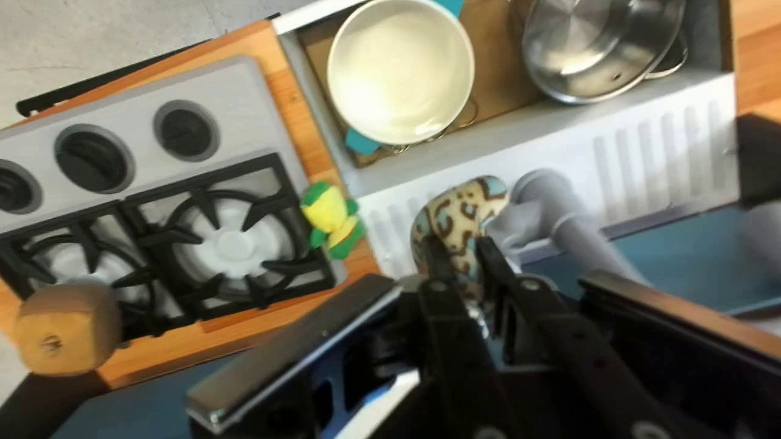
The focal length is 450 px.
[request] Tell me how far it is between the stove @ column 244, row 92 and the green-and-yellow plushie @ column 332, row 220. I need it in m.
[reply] 0.119
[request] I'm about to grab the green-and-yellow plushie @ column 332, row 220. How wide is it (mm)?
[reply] 44
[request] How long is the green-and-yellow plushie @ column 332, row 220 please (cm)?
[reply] 6.9
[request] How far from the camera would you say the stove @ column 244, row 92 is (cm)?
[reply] 32.9
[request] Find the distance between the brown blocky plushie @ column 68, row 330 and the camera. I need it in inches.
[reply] 13.7
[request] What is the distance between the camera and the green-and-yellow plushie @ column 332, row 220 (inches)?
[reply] 14.6
